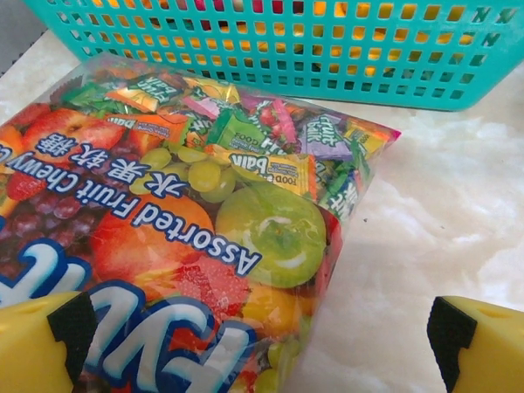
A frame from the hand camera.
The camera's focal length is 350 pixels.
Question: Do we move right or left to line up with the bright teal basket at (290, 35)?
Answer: right

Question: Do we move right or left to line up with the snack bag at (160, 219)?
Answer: left

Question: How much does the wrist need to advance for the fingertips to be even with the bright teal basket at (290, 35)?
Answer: 13.7cm

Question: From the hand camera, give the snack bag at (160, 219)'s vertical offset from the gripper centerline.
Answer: 0.7cm up

